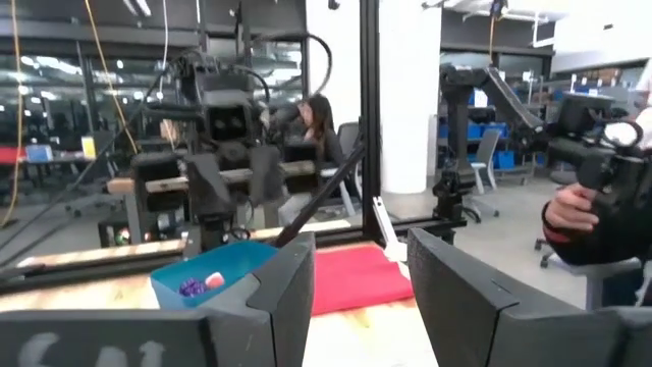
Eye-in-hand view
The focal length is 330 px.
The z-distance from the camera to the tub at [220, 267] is 0.58 meters.
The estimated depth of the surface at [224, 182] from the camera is 0.32 meters.
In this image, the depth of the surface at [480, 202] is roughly 4.38 meters.
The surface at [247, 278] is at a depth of 0.07 meters.
